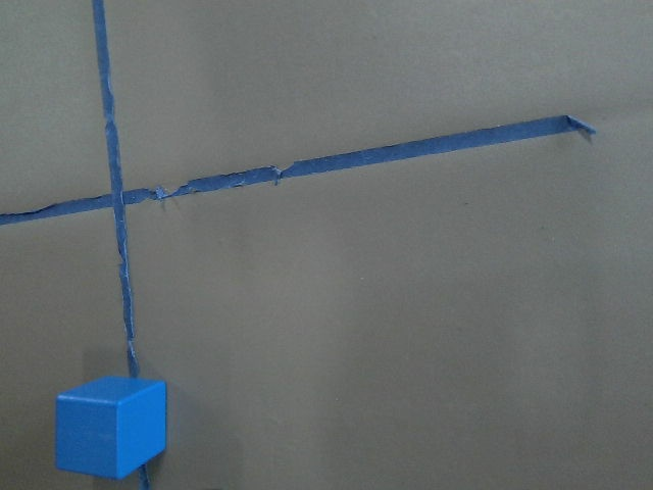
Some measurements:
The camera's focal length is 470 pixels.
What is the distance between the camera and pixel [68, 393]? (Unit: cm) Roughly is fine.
roughly 30 centimetres
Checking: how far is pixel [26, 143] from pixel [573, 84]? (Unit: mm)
roughly 394 millimetres
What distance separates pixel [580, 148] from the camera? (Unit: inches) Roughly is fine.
roughly 11 inches
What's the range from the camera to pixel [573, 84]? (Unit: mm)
roughly 270 millimetres
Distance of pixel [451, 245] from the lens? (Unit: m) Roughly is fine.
roughly 0.29 metres
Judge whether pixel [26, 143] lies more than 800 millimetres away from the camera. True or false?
false
